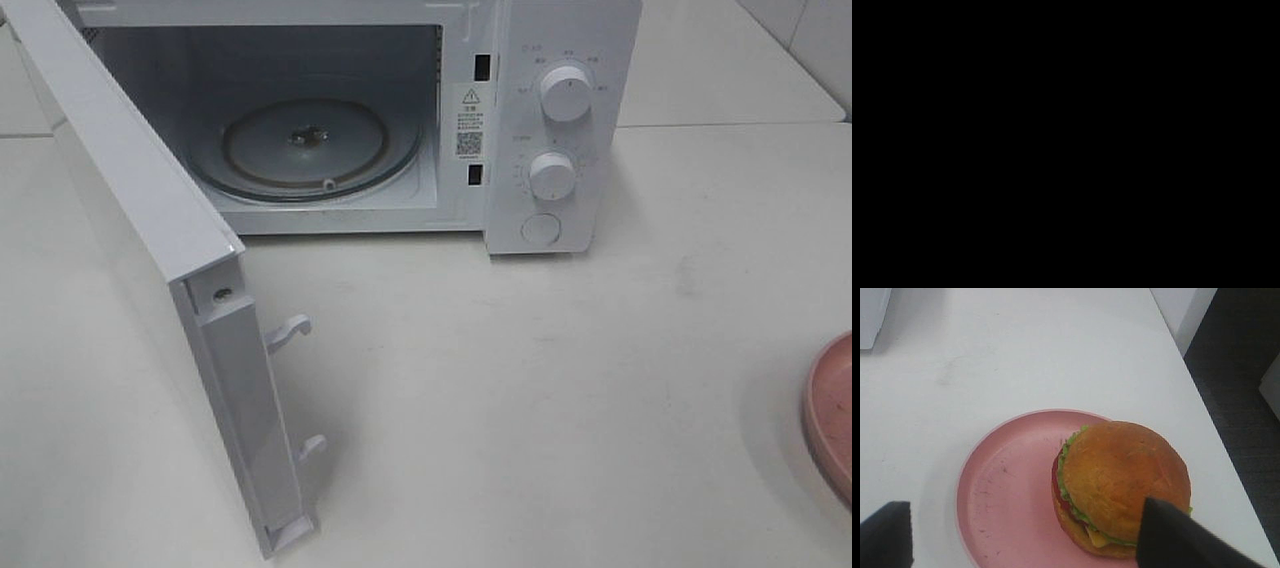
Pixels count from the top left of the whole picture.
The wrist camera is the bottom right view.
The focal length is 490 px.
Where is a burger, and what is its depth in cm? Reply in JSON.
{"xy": [1123, 484], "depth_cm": 27.2}
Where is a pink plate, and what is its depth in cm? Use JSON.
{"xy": [1002, 514], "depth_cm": 37.1}
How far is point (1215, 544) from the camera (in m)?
0.095
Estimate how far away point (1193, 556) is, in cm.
9.1
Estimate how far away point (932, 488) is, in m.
0.395
